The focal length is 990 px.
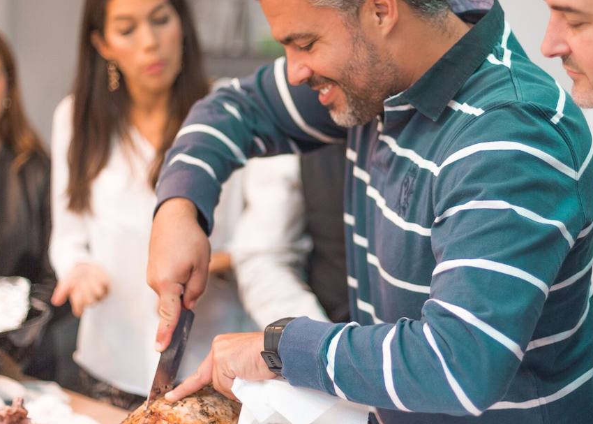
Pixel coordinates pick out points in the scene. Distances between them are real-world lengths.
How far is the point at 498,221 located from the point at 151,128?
4.64 feet

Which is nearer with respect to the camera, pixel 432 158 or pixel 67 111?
pixel 432 158

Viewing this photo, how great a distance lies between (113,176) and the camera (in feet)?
7.71

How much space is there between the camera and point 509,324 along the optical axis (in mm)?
1092

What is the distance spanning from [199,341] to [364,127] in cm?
90

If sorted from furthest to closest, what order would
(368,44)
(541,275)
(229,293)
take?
(229,293)
(368,44)
(541,275)

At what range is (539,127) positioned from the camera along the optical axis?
1.20 metres

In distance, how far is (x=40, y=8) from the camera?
494 cm

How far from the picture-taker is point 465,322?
108 centimetres

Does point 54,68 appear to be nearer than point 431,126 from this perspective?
No

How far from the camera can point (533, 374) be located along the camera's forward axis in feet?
4.30

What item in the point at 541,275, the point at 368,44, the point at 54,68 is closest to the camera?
the point at 541,275

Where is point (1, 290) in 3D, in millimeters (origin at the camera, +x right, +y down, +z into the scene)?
(-567, 151, 1945)

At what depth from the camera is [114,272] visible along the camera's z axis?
233cm

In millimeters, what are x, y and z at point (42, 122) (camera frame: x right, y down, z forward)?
(-1280, -451, 5047)

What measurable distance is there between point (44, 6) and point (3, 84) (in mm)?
2225

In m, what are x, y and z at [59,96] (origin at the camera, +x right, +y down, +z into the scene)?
(-1.19, -0.58, 5.04)

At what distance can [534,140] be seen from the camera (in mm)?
1190

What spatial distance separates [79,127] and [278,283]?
28.2 inches

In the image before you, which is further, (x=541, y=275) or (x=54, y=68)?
(x=54, y=68)

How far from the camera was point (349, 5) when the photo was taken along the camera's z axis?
1.31 meters

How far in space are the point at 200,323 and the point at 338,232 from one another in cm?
43

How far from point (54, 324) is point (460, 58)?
154 cm
